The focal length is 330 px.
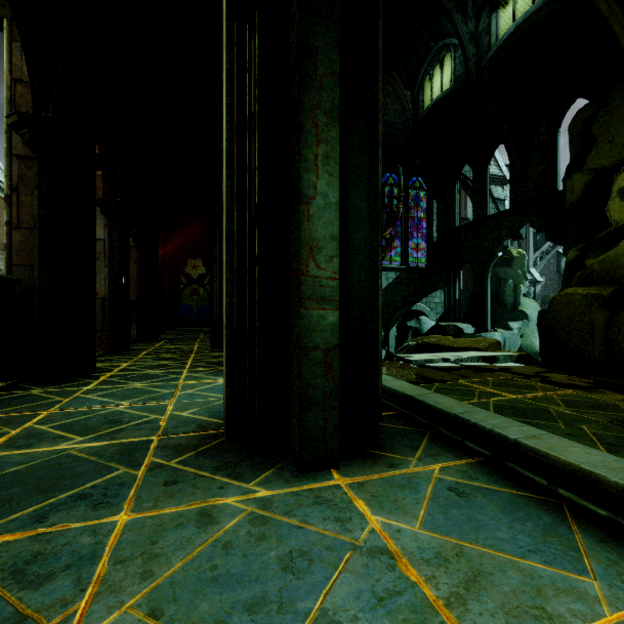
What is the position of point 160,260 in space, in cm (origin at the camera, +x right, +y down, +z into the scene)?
(-592, -201, 1284)

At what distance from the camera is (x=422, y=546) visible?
4.09ft

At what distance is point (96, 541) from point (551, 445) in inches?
88.5

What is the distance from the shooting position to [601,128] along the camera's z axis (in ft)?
45.1

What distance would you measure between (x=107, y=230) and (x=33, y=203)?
2.89 meters

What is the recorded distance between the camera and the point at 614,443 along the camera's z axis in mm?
2925

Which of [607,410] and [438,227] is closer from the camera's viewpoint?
[607,410]

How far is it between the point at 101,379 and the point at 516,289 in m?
25.9

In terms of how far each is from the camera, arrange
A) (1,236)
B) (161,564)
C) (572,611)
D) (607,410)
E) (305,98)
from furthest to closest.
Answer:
(1,236) → (607,410) → (305,98) → (161,564) → (572,611)

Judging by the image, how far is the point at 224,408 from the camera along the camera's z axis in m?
2.33

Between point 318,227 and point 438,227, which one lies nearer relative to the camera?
point 318,227

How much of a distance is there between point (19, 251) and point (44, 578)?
466 centimetres

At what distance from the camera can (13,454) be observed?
2056 millimetres

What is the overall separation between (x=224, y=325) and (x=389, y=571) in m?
1.70

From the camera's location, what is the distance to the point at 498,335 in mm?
21202

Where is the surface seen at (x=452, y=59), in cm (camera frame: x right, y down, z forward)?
(822, -1476, 1914)

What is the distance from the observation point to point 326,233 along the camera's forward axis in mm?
1840

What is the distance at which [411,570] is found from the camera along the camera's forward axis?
1.13 meters

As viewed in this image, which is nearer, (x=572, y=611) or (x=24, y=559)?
(x=572, y=611)

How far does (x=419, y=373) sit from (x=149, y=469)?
5958 mm

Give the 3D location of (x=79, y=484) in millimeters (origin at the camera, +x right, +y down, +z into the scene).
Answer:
(-1200, 887, 1698)

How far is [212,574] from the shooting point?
1111 millimetres

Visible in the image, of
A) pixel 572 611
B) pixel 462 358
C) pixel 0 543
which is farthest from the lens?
pixel 462 358
